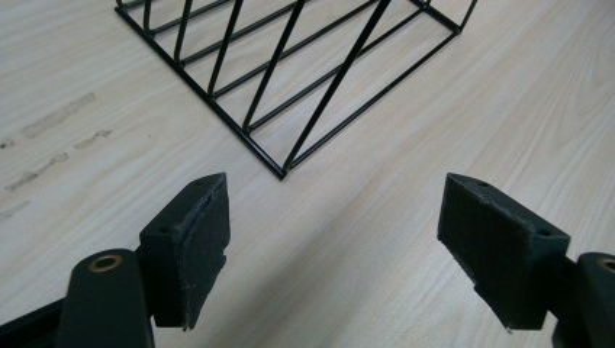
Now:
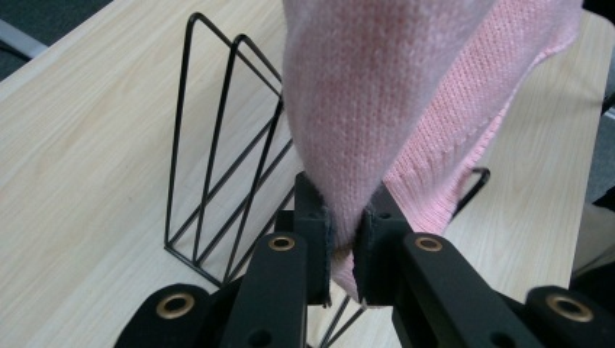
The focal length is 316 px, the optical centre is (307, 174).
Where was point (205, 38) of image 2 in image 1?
out of view
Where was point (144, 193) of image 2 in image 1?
out of view
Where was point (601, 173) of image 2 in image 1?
out of view
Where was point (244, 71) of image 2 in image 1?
out of view
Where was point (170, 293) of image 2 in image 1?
on the gripper
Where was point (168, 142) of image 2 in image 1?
out of view
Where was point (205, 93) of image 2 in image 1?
out of view
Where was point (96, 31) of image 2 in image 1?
out of view
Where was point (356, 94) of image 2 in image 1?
out of view
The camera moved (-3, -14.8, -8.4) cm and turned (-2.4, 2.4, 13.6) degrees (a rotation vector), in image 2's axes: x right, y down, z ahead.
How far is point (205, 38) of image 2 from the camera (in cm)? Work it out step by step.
Same point in image 1: out of view, so can't triangulate
Depth ≈ 39.0 cm
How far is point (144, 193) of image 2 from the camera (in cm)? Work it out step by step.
Same point in image 1: out of view, so can't triangulate
Depth ≈ 30.4 cm
